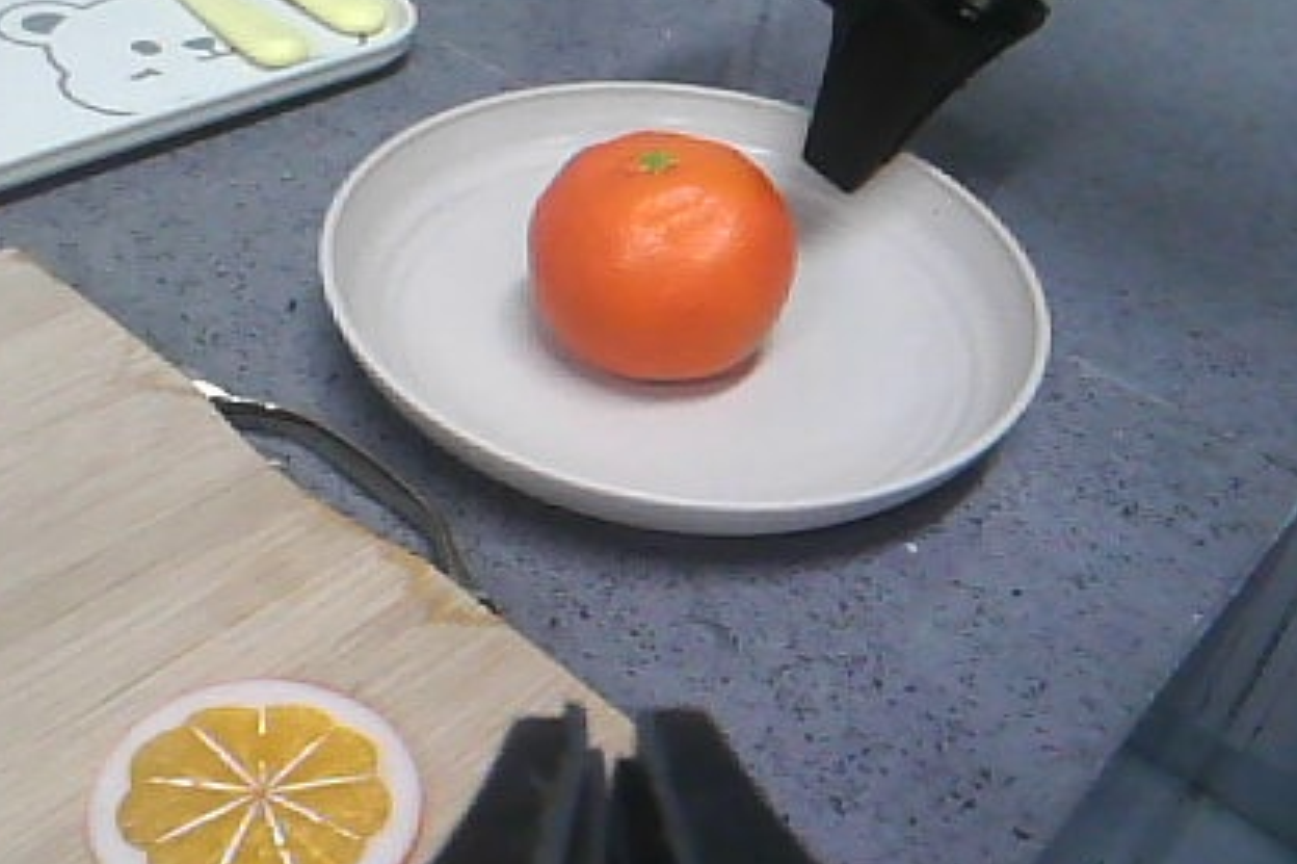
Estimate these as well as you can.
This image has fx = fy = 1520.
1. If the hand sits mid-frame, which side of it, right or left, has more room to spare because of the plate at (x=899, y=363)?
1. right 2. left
2
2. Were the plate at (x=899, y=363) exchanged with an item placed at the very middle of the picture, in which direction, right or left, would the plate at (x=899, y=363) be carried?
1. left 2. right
1
